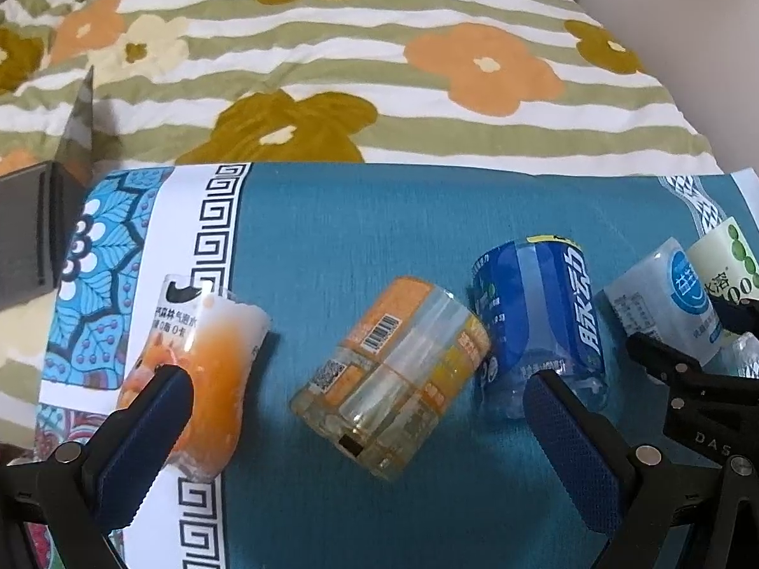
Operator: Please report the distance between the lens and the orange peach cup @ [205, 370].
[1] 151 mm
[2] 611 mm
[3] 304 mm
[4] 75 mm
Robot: [1] 151 mm
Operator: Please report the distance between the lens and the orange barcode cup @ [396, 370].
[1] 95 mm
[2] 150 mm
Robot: [2] 150 mm
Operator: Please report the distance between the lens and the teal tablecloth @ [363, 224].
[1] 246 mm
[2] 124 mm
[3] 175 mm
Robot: [1] 246 mm
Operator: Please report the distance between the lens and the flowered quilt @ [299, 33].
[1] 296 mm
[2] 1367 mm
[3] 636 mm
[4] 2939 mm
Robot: [3] 636 mm
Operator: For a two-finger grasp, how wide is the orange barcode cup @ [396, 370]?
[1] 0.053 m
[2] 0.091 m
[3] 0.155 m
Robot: [1] 0.053 m
